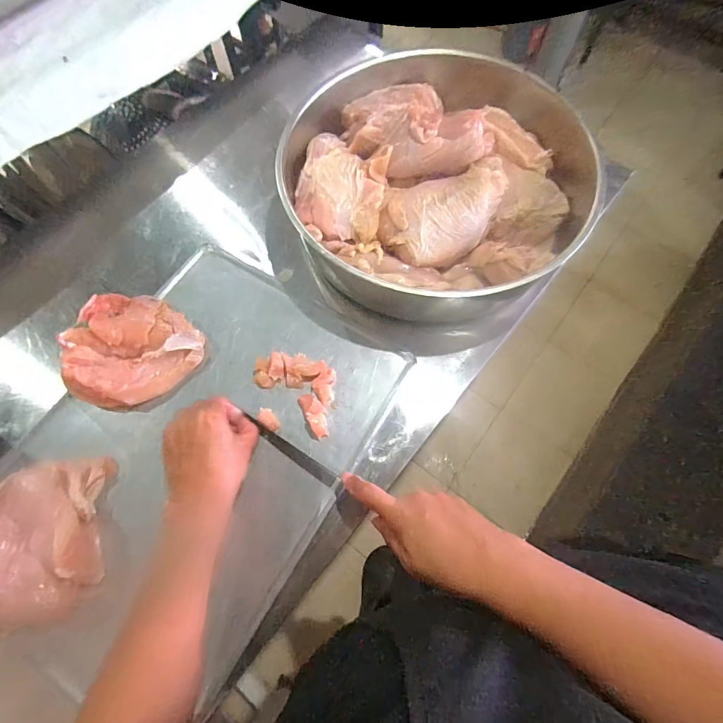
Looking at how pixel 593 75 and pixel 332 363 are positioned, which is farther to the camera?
pixel 593 75

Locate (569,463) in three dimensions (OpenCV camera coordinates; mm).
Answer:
(598, 292, 1139)

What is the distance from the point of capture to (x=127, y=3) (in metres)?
0.56

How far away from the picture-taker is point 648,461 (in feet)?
2.86

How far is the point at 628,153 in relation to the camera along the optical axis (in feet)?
5.46

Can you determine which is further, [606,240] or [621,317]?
[606,240]

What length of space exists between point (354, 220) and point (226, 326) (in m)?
0.20

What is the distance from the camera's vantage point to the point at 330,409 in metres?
0.45

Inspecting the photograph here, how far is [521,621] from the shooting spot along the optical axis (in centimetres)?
27.7

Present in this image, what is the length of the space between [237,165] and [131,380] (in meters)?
0.35

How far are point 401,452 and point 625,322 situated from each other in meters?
1.23

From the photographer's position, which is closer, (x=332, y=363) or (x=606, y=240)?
(x=332, y=363)

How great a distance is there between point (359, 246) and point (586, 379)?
1.11m

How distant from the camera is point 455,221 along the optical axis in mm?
450

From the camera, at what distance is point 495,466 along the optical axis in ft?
3.90

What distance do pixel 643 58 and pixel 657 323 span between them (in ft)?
3.67

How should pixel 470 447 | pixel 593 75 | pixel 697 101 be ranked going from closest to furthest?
pixel 470 447, pixel 697 101, pixel 593 75

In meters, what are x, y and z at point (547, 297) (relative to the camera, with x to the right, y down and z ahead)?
(0.660, -0.228, 1.404)

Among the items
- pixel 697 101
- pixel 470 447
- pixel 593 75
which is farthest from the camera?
pixel 593 75

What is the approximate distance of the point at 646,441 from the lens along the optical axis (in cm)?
89.2

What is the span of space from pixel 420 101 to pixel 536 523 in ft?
3.53

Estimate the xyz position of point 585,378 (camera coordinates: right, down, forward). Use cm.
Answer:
(72.9, 5.6, 129.1)

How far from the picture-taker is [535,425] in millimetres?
1217
